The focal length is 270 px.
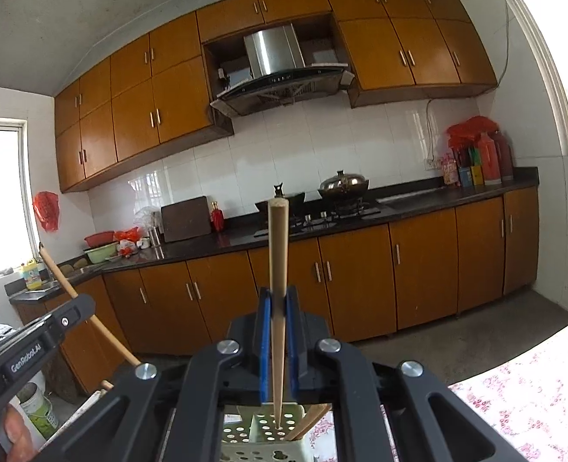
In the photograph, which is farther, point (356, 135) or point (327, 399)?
point (356, 135)

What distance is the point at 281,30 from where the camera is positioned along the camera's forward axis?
135.8 centimetres

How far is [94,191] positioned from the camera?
2.055 m

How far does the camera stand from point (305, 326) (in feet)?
0.290

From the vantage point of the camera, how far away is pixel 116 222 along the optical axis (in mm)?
2075

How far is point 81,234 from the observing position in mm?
1913

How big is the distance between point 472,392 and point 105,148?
2.245 m

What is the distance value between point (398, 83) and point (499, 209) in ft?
3.105

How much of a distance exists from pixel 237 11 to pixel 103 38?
3.985 ft

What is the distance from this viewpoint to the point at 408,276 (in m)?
1.299

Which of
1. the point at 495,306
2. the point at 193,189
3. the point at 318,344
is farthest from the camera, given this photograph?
the point at 193,189

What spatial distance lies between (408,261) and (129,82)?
215.4cm

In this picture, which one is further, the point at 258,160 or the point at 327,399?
the point at 258,160

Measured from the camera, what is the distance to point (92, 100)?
1514 millimetres

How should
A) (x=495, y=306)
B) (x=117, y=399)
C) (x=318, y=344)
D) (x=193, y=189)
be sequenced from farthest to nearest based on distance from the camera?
(x=193, y=189)
(x=495, y=306)
(x=318, y=344)
(x=117, y=399)

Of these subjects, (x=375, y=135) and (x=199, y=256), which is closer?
(x=199, y=256)

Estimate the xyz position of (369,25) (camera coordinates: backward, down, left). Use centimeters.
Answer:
(-123.6, -127.9, -54.5)

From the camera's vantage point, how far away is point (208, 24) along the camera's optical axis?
133.3cm

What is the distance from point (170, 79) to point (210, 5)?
628mm

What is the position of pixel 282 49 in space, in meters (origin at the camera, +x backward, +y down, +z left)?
(-1.388, -1.132, 0.005)

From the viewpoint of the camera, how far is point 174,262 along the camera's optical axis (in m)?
1.428

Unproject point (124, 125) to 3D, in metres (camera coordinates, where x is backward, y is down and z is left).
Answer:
(-1.522, -0.744, 1.122)

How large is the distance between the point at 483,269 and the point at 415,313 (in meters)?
0.498
